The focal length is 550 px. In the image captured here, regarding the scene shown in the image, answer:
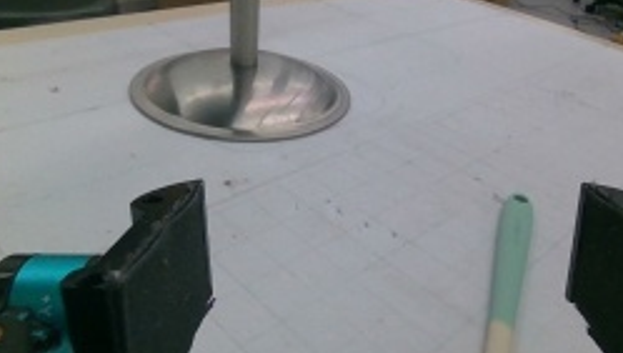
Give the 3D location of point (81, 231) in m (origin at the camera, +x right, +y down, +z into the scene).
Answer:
(-0.101, 0.024, 0.243)

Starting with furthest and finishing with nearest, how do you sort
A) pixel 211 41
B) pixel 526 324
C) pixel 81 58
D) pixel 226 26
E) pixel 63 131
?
1. pixel 226 26
2. pixel 211 41
3. pixel 81 58
4. pixel 63 131
5. pixel 526 324

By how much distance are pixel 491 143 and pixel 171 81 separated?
8.48 inches

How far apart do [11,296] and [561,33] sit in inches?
25.07

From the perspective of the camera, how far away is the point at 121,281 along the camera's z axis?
0.069m

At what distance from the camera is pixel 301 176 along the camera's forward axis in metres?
0.296

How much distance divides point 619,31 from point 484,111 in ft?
10.098

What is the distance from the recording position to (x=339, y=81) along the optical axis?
0.409m

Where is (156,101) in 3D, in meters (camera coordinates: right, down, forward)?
(-0.097, -0.047, 0.348)

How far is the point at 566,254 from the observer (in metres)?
0.259

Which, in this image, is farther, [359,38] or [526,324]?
[359,38]

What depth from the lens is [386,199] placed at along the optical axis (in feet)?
0.939

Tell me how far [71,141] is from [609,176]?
0.320m

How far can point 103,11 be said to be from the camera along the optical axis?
3.869 ft

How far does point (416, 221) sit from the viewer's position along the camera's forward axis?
0.271 m

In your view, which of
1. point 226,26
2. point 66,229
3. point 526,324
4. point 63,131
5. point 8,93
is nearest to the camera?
point 526,324

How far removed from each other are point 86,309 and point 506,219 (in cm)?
24.2

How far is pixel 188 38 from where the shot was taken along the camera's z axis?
46.5cm

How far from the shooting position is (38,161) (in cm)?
28.7

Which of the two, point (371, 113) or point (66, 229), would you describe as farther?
point (371, 113)

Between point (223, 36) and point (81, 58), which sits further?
point (223, 36)

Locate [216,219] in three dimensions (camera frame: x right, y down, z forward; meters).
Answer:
(-0.045, 0.020, 0.259)
